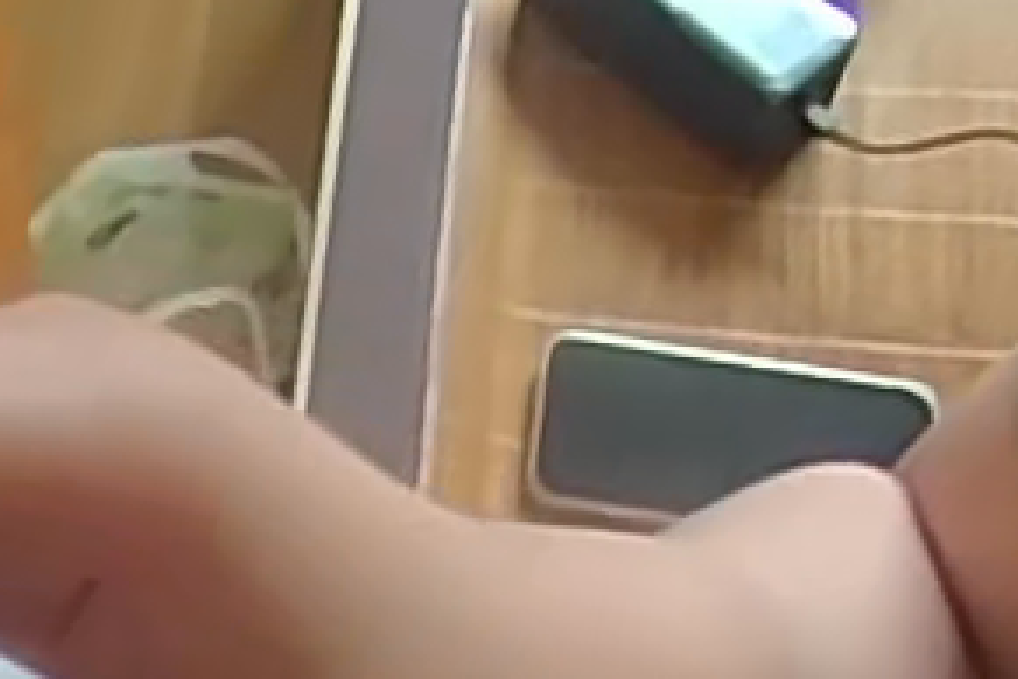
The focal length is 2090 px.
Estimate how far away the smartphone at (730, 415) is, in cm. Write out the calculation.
Edge pixels: (535, 386), (923, 435)
Actual span parallel to the image plane ≈ 14.5 cm
Apparent span = √((923 − 535)² + (435 − 386)²) = 391 px
Depth = focal length × actual span ÷ apparent span = 2090 × 14.5 ÷ 391 = 77.5 cm
